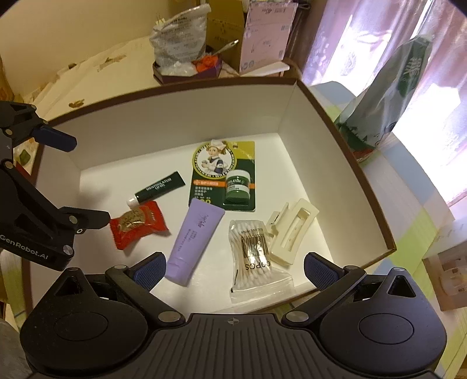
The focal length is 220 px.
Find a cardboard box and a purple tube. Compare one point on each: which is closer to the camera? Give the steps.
Cardboard box: pixel (261, 34), depth ≈ 82.2 cm
Purple tube: pixel (201, 220), depth ≈ 26.8 cm
Compare the depths: 26.8 < 82.2
Answer: purple tube
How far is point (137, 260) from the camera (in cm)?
25.0
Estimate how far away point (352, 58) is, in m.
1.00
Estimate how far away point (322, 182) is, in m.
0.27
